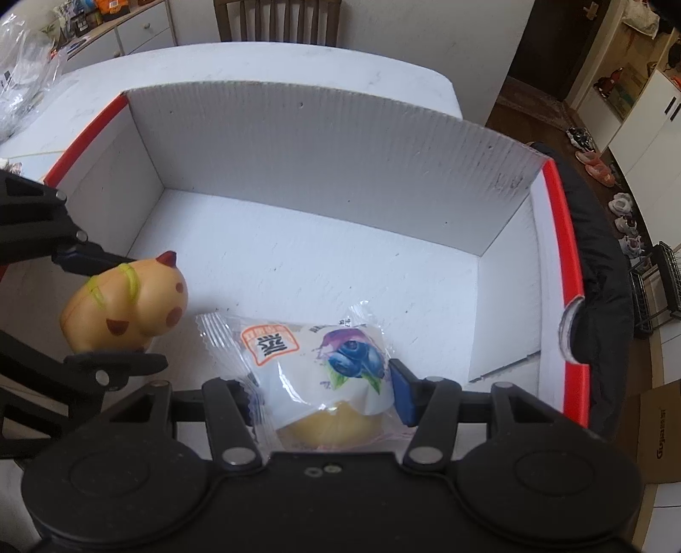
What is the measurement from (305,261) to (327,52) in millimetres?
369

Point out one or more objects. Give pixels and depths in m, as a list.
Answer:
- wrapped blueberry cake [323, 366]: 0.109 m

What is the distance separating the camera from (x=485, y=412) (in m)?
0.081

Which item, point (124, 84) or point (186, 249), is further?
point (124, 84)

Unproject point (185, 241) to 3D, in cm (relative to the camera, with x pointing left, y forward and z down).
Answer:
(11.3, 22.1, -3.8)

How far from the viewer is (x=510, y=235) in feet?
0.579

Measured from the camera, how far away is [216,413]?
72 millimetres

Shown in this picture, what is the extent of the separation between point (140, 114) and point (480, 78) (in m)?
1.142

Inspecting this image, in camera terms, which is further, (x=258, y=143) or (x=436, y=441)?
(x=258, y=143)

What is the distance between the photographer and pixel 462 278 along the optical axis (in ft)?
0.720

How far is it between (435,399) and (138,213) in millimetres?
248

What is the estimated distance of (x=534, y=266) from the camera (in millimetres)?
138

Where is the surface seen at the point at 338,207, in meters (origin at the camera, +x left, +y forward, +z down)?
(-0.003, 0.223, -0.060)

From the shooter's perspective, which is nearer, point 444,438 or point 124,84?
point 444,438

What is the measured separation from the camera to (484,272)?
21.1 centimetres

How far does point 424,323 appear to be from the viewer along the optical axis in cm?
20.4

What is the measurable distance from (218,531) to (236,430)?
0.098ft

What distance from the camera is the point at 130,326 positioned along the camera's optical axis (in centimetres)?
12.7
